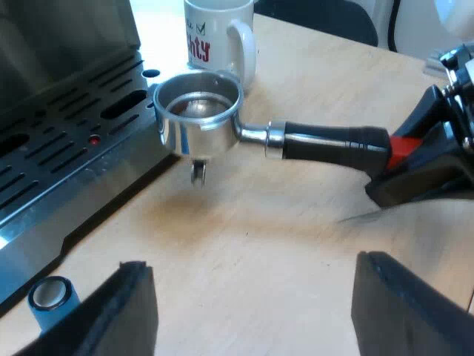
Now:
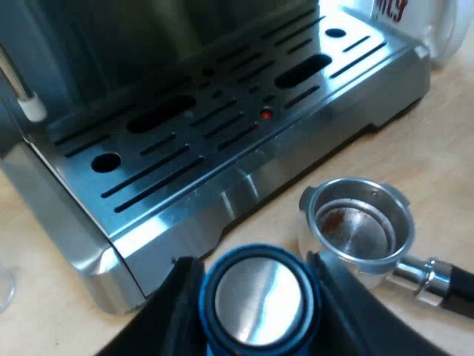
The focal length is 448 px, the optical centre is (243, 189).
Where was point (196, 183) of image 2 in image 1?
[32, 202]
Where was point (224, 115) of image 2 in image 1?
[55, 145]
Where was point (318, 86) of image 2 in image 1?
[137, 115]
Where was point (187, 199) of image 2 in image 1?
[24, 216]
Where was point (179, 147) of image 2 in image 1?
[15, 176]
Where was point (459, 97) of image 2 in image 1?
[261, 114]
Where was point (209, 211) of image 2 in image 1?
[46, 223]
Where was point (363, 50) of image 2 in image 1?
hidden
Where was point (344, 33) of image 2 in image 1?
[158, 73]
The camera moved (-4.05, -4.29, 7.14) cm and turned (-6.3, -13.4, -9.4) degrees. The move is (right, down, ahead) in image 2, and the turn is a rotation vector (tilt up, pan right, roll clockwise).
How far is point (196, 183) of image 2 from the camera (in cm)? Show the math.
In image 1: (32, 202)
Lens distortion: small
Corrected for the turn = (32, 202) rotated by (6.3, 13.4, 9.4) degrees = (153, 129)
Shift in y = 129 − 183 = -54 px
Pixels from centre = 129 − 189 = -60 px
Depth = (focal length × move down − pixels from centre × move ahead) / shift = (448 × (-4.29) − (-60) × 7.14) / (-54) = (-1921.92 − (-428.4)) / (-54) = -1493.52 / (-54) = 27.7 cm
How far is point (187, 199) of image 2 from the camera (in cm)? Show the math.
In image 1: (24, 216)
Lens distortion: small
Corrected for the turn = (24, 216) rotated by (6.3, 13.4, 9.4) degrees = (144, 141)
Shift in y = 141 − 199 = -58 px
Pixels from centre = 141 − 189 = -48 px
Depth = (focal length × move down − pixels from centre × move ahead) / shift = (448 × (-4.29) − (-48) × 7.14) / (-58) = (-1921.92 − (-342.72)) / (-58) = -1579.2 / (-58) = 27.2 cm
